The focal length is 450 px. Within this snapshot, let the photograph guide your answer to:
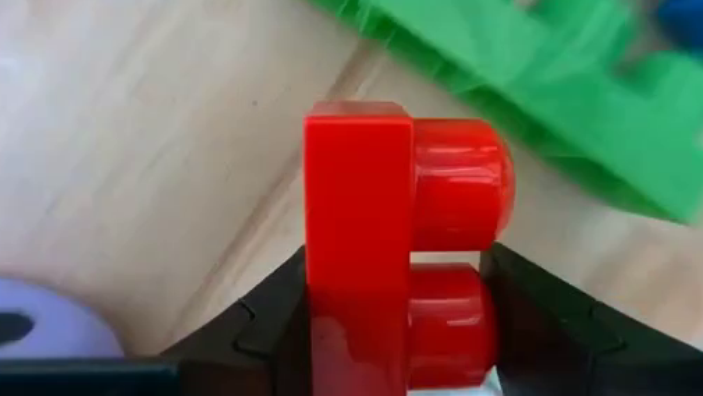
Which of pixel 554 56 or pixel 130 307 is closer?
pixel 554 56

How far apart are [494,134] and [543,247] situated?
79 mm

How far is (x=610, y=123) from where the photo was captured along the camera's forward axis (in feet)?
0.352

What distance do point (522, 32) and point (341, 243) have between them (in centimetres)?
6.7

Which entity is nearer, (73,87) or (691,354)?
(691,354)

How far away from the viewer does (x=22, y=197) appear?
146mm

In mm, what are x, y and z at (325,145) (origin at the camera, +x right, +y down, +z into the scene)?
(-4, -9, 74)

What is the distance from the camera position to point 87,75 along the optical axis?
13.7 centimetres

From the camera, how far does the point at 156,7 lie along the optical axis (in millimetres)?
132

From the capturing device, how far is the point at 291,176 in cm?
14.4

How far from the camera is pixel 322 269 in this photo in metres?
0.079

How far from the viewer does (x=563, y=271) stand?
0.494ft

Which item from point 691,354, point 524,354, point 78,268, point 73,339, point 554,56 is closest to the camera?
point 691,354

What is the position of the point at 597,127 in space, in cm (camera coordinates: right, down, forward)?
(6.0, -1.7, 10.7)

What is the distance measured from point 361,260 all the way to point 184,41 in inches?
3.75

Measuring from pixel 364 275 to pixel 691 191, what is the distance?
0.090 meters

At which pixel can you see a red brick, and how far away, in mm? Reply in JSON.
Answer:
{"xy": [393, 251], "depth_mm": 78}

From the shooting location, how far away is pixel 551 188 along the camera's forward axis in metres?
0.144
